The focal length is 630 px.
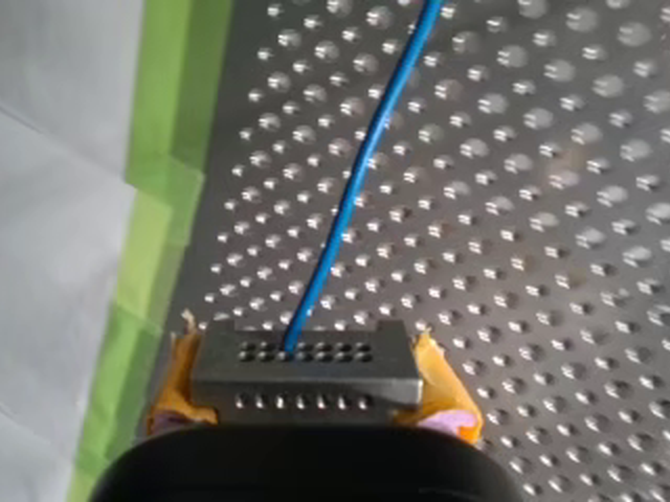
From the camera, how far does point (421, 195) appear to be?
299 millimetres

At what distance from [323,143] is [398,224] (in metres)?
0.054

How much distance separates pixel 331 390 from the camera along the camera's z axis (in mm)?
113

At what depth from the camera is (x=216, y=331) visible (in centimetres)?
12.7

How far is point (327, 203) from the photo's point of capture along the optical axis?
0.318 metres

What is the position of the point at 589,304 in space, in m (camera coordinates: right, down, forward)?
(0.112, 0.024, 0.287)

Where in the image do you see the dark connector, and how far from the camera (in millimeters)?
[310,364], 117 millimeters

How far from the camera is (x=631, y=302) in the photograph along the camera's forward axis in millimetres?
280

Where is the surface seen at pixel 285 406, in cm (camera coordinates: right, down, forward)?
(-0.9, 2.9, 11.4)

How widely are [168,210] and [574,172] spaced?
21.3 cm

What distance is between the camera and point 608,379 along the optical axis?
294 mm

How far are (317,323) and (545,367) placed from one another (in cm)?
11.6

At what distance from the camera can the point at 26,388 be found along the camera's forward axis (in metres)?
0.464

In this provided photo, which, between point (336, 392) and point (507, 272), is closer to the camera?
point (336, 392)

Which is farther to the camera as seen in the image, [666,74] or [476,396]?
[476,396]

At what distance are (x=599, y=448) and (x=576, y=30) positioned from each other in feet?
0.619

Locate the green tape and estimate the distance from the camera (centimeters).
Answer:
[160, 199], 35.7 centimeters

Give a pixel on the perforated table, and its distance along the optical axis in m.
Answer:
(583, 208), 0.276 m

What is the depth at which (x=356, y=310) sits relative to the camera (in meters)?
0.330

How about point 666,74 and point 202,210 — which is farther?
point 202,210
